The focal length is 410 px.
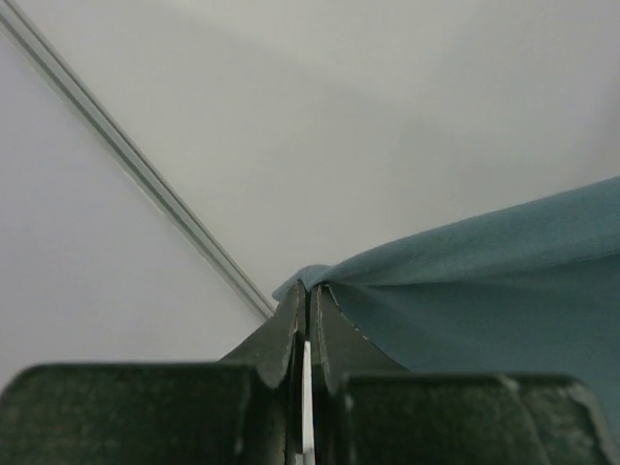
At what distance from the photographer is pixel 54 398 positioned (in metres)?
0.033

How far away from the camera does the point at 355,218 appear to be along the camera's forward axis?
0.781m

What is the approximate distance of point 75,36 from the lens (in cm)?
57.2

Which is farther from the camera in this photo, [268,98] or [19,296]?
[268,98]

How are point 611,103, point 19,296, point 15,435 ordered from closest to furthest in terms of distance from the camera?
point 15,435 < point 19,296 < point 611,103

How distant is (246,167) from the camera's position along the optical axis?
0.705 metres

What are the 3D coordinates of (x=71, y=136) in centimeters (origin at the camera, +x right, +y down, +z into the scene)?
(-33.1, -13.4, 57.0)

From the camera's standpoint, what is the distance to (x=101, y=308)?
0.489 meters

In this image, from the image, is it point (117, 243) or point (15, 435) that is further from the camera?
point (117, 243)

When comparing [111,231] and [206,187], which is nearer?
[111,231]

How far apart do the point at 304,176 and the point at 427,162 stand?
0.716 ft

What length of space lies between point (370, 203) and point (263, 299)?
0.999 feet

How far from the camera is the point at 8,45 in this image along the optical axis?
53.3cm

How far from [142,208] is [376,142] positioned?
0.394 meters

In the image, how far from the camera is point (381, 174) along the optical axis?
73.1 centimetres

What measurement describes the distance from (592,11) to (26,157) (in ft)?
2.606

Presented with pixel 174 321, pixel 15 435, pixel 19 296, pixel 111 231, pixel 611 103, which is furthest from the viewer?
pixel 611 103

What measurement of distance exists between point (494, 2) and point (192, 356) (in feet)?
2.211

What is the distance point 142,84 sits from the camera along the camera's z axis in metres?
0.616

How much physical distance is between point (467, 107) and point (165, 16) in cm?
47.8

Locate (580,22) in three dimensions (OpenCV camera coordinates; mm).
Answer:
(404, -313, 607)

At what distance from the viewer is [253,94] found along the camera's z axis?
63.5 cm

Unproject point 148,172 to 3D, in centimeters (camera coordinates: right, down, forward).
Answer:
(-26.5, -10.0, 68.1)
